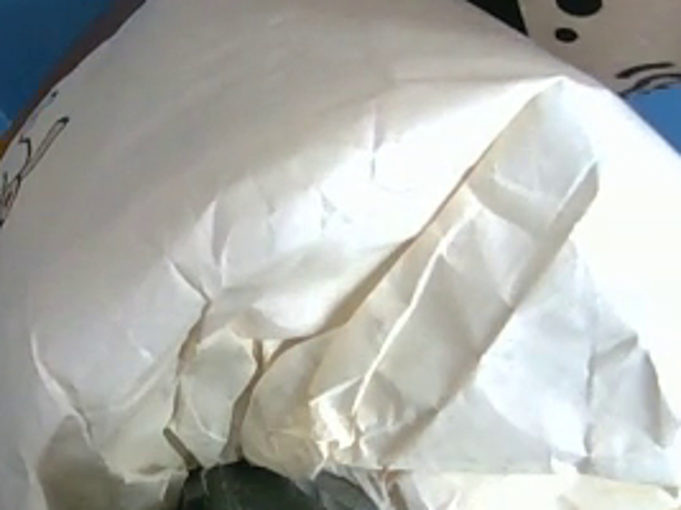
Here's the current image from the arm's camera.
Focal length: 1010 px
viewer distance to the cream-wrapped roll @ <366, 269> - 10.1 centimeters
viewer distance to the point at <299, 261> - 9.7 centimeters
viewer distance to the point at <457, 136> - 10.1 centimeters
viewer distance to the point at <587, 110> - 10.6 centimeters
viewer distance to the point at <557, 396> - 10.6 centimeters
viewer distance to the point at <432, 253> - 10.3 centimeters
